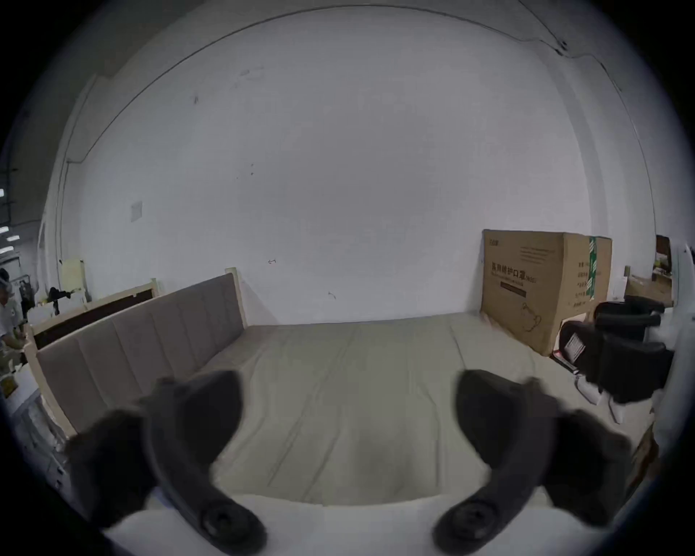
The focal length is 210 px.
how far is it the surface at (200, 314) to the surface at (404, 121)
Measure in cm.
My estimate is 147.2 cm.
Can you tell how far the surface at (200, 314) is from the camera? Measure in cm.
Estimated at 79.3 cm.
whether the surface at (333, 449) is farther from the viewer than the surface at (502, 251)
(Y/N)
N
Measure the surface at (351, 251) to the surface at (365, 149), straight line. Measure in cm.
It comes to 57.4 cm.
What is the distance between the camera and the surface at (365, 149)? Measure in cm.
97.8 cm from the camera.
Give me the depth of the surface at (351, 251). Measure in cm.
It's about 110.1 cm away.
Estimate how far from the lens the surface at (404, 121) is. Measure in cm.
It's about 92.3 cm away.
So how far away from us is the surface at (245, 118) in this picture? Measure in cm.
The depth is 95.0 cm.
